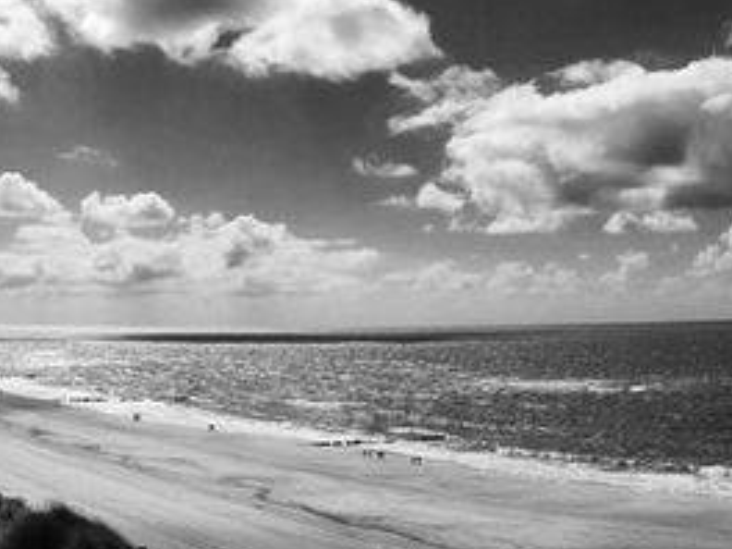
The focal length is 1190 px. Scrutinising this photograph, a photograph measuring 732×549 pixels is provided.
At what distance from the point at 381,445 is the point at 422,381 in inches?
1181

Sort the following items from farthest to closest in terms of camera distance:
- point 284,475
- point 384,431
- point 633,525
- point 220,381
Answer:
point 220,381
point 384,431
point 284,475
point 633,525

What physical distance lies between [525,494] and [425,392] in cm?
2956

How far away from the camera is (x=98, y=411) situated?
41.0m

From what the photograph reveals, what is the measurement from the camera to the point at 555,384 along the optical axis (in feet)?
193

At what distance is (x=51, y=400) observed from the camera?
45.1 m

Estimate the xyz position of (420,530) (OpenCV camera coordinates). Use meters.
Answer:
(0.66, 3.95, 19.30)

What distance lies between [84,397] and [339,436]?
17291mm

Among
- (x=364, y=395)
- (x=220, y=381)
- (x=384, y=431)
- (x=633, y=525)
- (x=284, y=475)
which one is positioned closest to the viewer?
(x=633, y=525)

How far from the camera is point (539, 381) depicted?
6106 cm

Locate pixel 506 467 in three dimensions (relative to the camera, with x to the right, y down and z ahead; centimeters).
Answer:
(269, 418, 2770)

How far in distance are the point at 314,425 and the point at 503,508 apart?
1634 cm

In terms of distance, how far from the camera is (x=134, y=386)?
186 feet

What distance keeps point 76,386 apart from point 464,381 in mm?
18803

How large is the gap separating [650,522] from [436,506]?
3.27m

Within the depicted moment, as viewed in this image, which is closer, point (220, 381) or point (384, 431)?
point (384, 431)

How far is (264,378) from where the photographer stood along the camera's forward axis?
216 ft

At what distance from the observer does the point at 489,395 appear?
5084 centimetres

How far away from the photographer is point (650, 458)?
3001cm

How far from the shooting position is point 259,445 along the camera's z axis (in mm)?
31128

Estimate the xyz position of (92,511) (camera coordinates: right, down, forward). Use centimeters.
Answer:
(-424, 372, 1819)

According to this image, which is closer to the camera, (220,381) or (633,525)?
(633,525)

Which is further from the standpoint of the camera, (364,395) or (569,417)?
(364,395)
